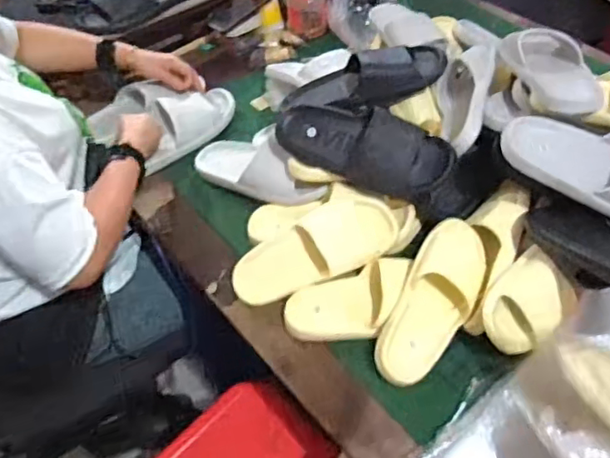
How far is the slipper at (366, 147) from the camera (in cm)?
91.5
